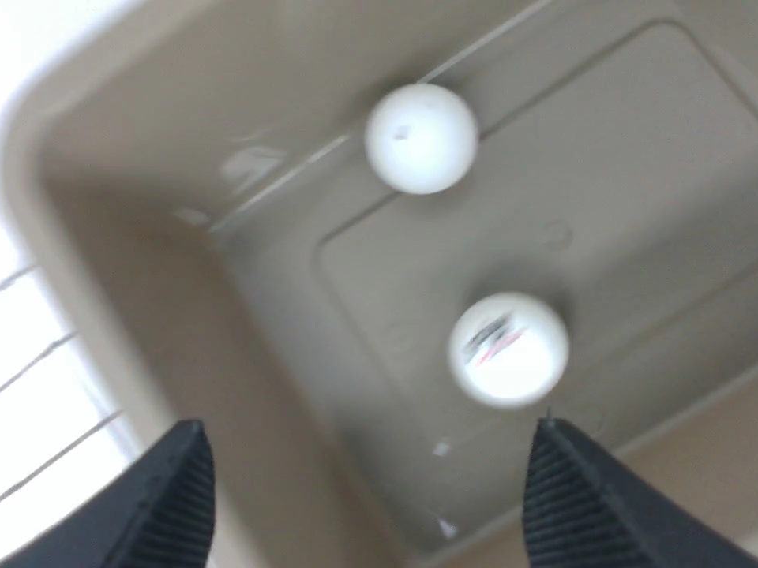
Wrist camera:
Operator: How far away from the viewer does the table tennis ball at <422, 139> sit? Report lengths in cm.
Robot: Depth: 24.5 cm.
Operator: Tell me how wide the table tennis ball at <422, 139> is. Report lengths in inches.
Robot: I'd put it at 1.6 in.
